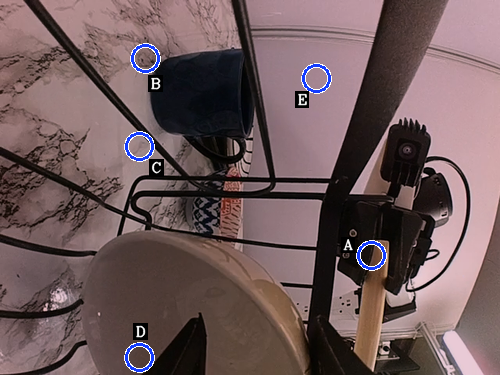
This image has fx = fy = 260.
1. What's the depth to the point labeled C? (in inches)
Around 8.2 inches.
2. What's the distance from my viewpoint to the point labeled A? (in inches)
Its depth is about 6.7 inches.
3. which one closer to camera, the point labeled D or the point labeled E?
It's the point labeled D.
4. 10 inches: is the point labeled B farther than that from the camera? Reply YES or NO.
NO
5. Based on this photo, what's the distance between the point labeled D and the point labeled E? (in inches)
Looks like 29.7 inches.
